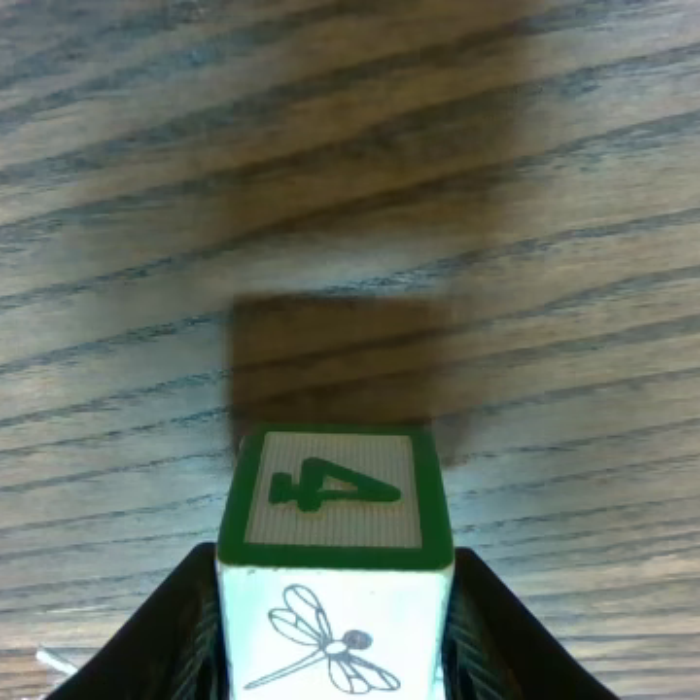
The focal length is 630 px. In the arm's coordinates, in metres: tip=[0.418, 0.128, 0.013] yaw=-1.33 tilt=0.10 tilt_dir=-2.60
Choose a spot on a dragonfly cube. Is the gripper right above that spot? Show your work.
Dragonfly cube: at (333, 564)
Spot straight below the gripper: (351, 579)
Error right in the image ≈ -0.002 m
Error up in the image ≈ 0.016 m
Image right, in the arm's axes = (cos(yaw), sin(yaw)) = (cos(-1.33), sin(-1.33)) = (0.238, -0.971)
Image up, in the arm's axes = (-sin(yaw), cos(yaw)) = (0.971, 0.238)
Move = error right × image right + error up × image up = -0.002 × (0.238, -0.971) + 0.016 × (0.971, 0.238) = (0.015, 0.006) m
New position = tip + move = (0.418, 0.128) + (0.015, 0.006) = (0.433, 0.134) m
Length of the move = √(0.015² + 0.006²) = 0.016 m
Lined up (within 0.02 m)? 0.016 < 0.02, so yes
